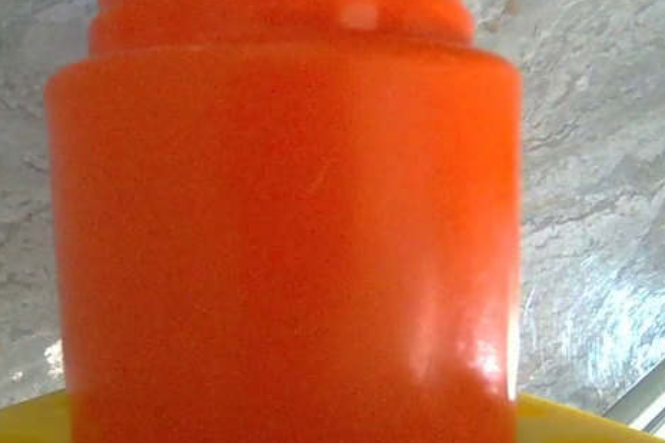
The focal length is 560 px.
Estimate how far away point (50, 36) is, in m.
0.101
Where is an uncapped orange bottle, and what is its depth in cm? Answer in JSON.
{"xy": [283, 256], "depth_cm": 5.1}
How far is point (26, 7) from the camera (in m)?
0.098
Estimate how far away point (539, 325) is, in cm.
18.8
